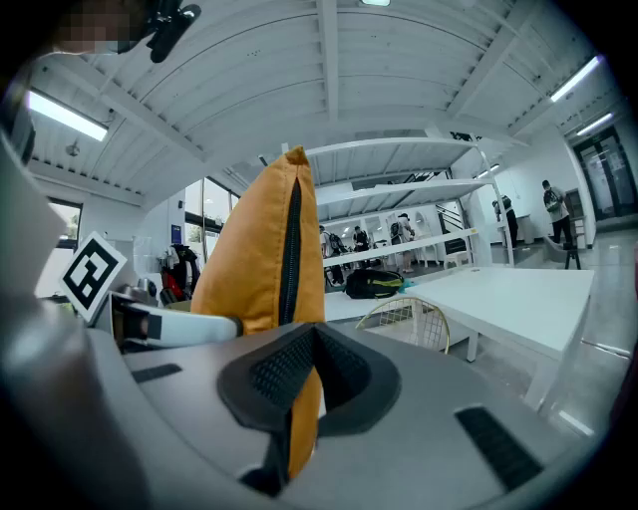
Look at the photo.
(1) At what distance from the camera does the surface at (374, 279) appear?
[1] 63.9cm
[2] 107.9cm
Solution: 2
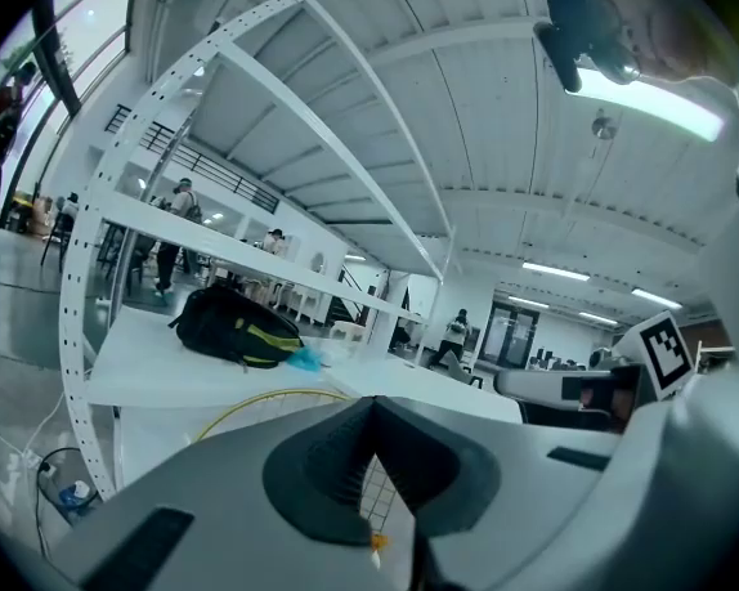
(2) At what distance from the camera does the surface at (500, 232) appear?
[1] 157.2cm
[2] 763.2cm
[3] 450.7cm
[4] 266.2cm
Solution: 4
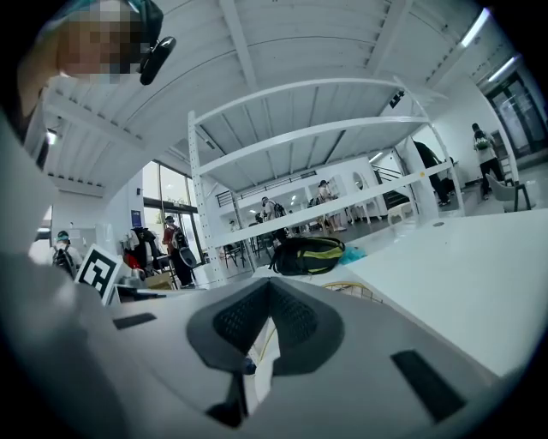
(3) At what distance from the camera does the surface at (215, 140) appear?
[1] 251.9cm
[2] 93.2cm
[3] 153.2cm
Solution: 2
